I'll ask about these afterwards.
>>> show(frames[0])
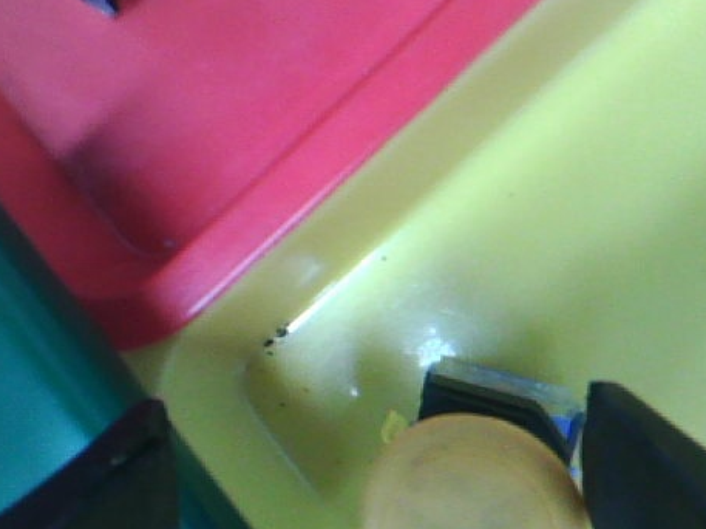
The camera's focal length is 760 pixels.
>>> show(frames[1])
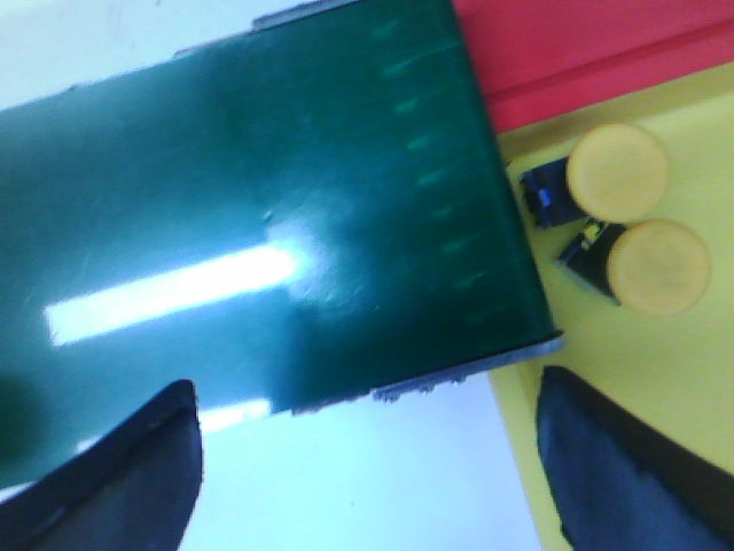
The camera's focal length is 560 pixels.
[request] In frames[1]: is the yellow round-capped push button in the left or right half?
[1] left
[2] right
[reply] 2
